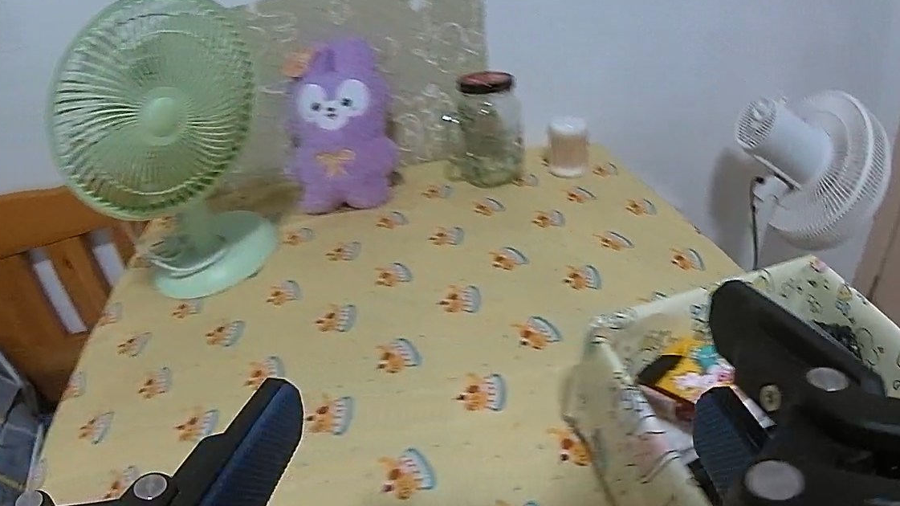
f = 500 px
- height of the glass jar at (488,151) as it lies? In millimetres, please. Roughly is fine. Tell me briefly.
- The glass jar at (488,151) stands 140mm high.
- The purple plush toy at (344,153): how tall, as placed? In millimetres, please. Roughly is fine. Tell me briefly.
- In this pose, the height of the purple plush toy at (344,153) is 188mm.
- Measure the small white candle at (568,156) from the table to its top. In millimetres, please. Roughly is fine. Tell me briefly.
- The small white candle at (568,156) rises 67mm from the table.
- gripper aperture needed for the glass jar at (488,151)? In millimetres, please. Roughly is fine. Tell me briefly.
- The width of the glass jar at (488,151) is 86mm.
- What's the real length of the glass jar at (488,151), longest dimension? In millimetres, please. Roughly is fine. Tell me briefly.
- From one end to the other, the glass jar at (488,151) is roughly 152mm.
